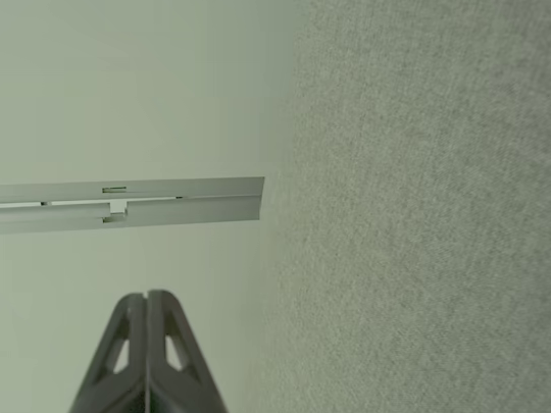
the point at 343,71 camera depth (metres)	0.29
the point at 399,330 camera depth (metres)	0.23
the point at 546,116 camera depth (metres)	0.16
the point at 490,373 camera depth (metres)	0.18
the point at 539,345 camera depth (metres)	0.17
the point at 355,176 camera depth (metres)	0.27
